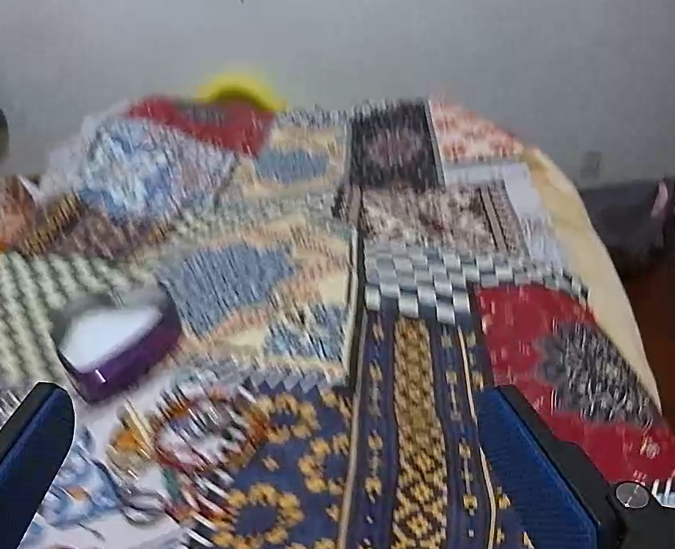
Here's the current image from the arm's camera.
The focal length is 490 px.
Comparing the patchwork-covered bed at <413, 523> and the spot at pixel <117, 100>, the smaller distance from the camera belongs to the patchwork-covered bed at <413, 523>.
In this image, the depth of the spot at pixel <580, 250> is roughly 55.1 cm.
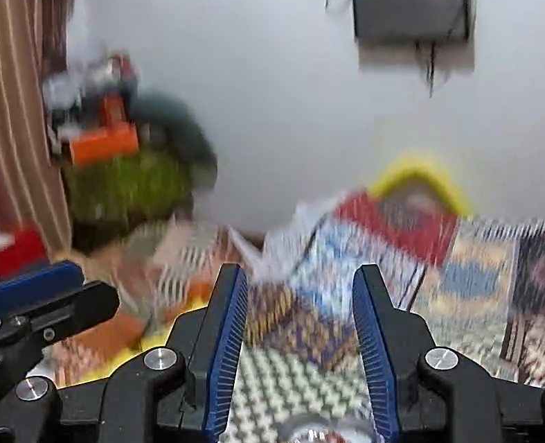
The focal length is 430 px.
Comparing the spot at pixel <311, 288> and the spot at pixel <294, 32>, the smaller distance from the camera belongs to the spot at pixel <311, 288>.
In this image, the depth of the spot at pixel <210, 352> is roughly 8.9 cm.
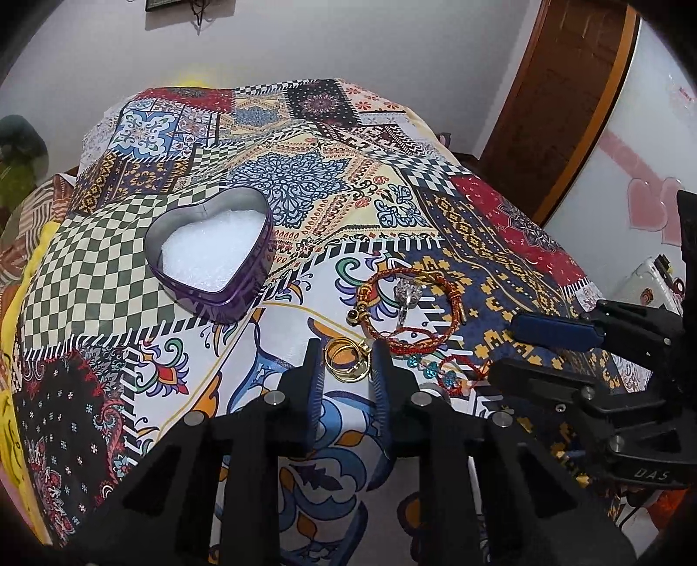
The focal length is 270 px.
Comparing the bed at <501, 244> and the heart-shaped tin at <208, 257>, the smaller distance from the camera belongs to the heart-shaped tin.
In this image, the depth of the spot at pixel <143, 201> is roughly 22.8 cm.
